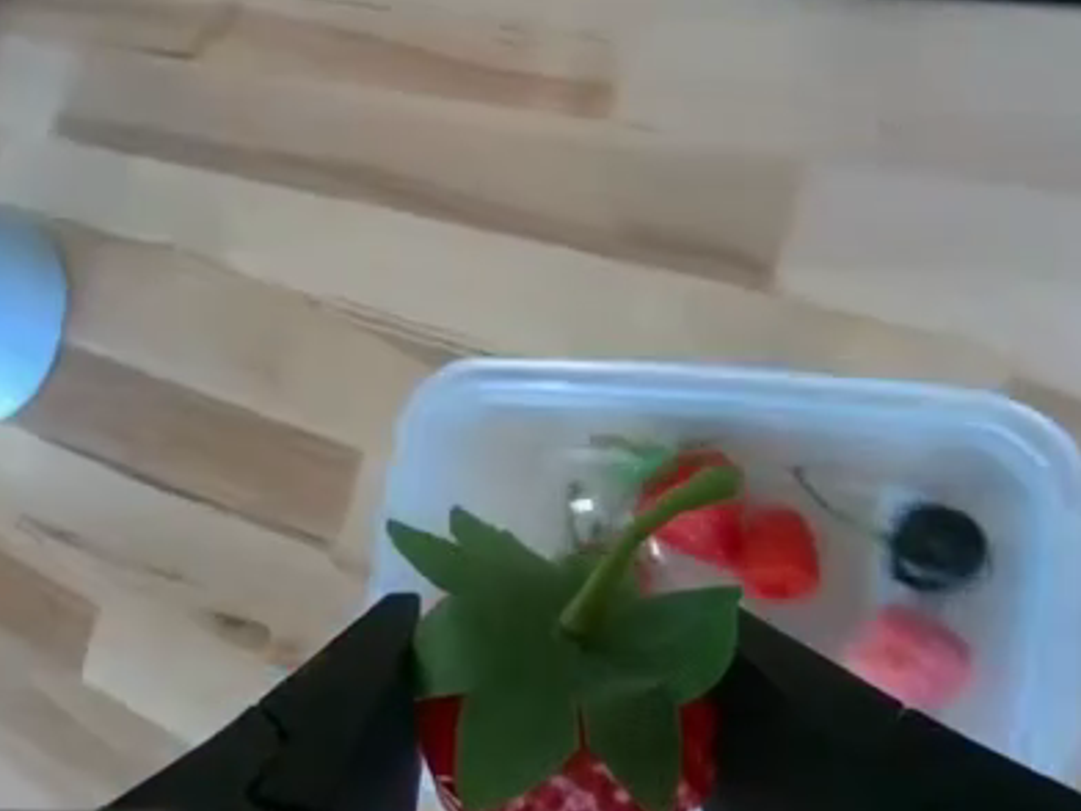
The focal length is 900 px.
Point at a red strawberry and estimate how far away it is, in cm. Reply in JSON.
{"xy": [776, 561], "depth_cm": 25.4}
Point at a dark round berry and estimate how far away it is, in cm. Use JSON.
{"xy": [936, 542], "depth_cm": 23.7}
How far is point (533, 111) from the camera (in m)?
0.309
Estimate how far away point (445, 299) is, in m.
0.319
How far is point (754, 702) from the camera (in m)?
0.082
